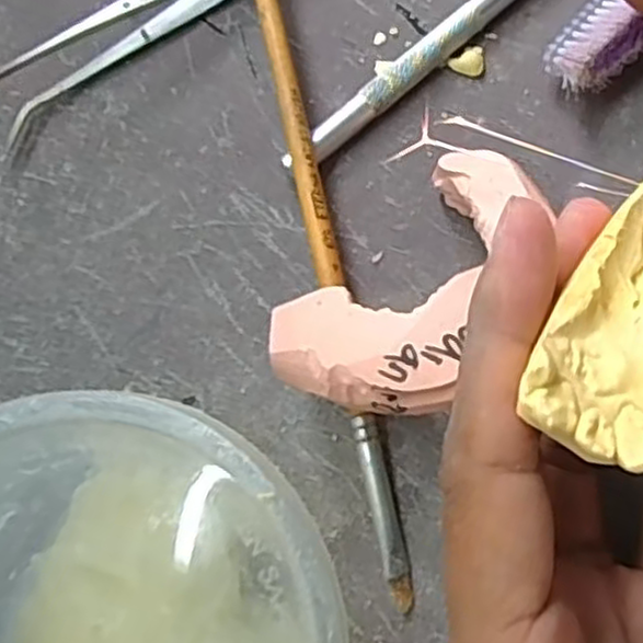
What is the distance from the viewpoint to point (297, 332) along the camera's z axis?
18.0cm

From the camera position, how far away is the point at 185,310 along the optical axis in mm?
218

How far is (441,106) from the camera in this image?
8.46 inches

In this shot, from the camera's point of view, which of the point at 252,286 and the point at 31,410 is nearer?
the point at 31,410

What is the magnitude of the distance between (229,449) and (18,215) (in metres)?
0.111

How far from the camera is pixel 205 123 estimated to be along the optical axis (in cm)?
23.0

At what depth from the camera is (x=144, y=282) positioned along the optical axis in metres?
0.223

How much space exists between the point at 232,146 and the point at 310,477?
0.303 feet

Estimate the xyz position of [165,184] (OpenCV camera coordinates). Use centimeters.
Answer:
(-4.0, -3.7, 22.8)

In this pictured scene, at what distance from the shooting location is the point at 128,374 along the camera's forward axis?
21.7cm

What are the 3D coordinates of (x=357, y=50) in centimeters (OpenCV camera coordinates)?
(1.1, -7.6, 22.5)

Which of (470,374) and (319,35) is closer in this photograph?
(470,374)

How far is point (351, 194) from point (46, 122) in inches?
3.54

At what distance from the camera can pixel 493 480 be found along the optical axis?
123 millimetres

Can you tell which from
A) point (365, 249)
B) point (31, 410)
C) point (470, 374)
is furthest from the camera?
point (365, 249)

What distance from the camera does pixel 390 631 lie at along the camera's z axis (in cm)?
18.7

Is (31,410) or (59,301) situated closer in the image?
(31,410)

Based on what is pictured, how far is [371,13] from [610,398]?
0.150 metres

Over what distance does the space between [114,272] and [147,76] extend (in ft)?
0.190

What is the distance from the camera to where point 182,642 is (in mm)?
180

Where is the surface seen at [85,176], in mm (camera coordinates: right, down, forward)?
(-62, -40, 235)

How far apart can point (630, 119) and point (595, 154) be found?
0.046 ft

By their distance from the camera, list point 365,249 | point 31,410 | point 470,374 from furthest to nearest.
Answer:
point 365,249
point 31,410
point 470,374
